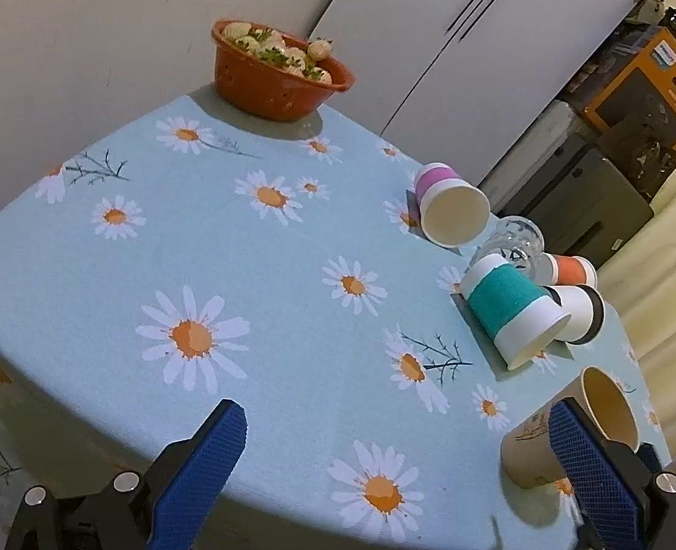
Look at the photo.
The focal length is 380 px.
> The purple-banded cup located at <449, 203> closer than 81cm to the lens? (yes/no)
yes
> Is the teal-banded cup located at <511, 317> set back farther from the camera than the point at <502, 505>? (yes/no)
yes
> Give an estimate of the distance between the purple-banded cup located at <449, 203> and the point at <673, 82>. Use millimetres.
~1376mm
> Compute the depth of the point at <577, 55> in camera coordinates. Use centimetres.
~116.4cm
